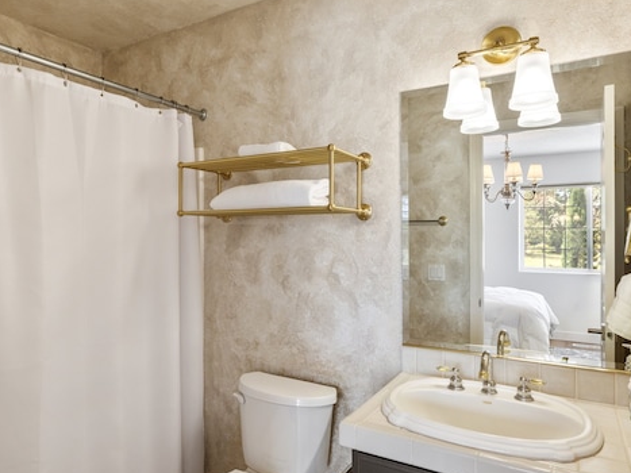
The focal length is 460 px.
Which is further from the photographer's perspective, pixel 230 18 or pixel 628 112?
pixel 230 18

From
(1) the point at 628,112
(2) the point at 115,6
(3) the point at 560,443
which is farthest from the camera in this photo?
(2) the point at 115,6

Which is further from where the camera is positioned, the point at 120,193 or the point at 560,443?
the point at 120,193

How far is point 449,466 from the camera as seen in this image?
1147mm

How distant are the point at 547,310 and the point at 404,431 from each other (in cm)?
68

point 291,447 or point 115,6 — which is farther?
point 115,6

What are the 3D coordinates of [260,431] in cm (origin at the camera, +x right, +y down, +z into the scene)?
(-22, 76, 177)

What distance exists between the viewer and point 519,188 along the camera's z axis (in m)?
1.60

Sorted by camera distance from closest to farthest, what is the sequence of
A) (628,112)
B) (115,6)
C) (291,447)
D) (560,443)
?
(560,443), (628,112), (291,447), (115,6)

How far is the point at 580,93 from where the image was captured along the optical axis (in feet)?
4.89

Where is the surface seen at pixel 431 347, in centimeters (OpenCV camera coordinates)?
(42, 41, 169)

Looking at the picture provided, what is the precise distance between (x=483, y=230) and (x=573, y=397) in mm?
599

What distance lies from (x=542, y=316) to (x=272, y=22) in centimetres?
159

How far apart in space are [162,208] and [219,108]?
56 cm

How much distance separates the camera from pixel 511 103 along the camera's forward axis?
5.01 feet

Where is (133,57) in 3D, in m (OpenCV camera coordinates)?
(-1.00, -0.98, 2.44)

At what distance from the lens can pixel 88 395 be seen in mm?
1711

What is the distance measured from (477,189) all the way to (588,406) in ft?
2.50

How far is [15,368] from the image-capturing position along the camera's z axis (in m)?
1.50

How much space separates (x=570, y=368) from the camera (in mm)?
1492

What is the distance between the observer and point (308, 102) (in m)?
1.90

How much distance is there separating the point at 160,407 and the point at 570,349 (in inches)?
63.9

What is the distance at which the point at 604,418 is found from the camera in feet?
4.42
